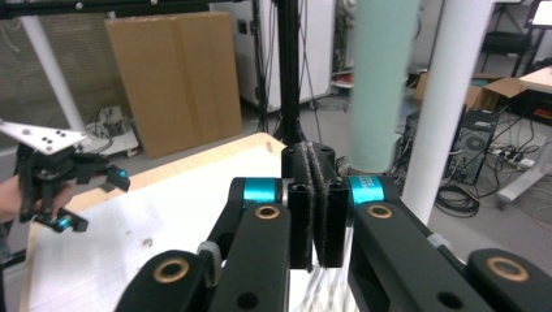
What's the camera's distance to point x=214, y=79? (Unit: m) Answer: 1.969m
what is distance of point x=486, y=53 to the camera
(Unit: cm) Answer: 238.7cm
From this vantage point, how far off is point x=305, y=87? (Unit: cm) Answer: 249.4cm
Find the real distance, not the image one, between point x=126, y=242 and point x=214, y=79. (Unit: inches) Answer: 64.1in
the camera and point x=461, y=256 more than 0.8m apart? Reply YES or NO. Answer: YES
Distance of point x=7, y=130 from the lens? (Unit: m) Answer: 0.358m
